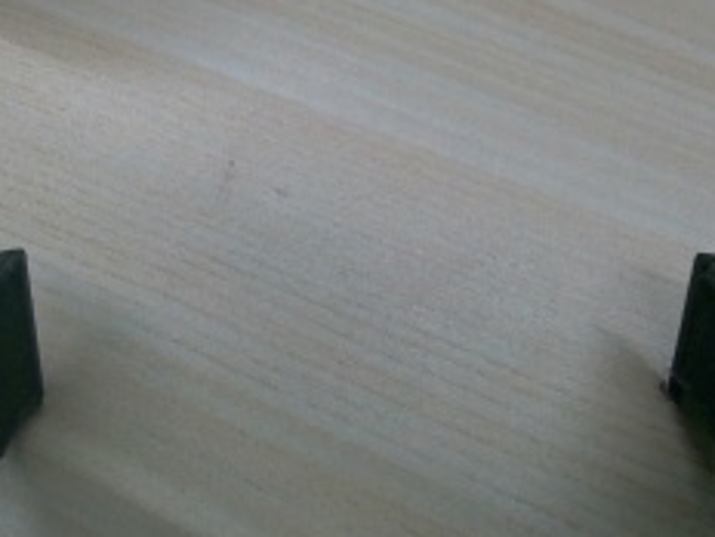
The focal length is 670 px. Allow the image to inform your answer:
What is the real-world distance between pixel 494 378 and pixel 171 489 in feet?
0.165

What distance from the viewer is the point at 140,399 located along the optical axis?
0.098 m

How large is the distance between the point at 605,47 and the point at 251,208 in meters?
0.077

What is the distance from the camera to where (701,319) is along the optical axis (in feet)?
0.281

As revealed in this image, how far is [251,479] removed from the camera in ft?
0.312

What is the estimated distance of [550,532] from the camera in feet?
0.318

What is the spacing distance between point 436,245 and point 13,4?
0.314 feet

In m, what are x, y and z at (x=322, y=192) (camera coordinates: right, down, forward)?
(-0.006, -0.013, 0.115)

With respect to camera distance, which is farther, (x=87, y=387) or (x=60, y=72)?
(x=60, y=72)

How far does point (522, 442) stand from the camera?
0.333ft

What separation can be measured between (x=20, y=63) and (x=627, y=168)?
4.47 inches

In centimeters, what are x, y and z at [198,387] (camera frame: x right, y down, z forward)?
(-2.4, 1.8, 10.0)

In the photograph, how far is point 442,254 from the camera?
0.112 meters

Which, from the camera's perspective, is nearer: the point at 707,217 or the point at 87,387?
the point at 87,387

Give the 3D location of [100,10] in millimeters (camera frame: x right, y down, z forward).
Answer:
(-51, -51, 126)

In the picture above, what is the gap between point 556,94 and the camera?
12.8 centimetres

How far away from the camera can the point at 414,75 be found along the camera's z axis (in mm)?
127

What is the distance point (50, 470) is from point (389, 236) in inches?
2.47

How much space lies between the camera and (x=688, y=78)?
13.2 centimetres

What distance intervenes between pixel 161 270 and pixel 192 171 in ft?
0.062

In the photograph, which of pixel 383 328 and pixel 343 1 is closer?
pixel 383 328
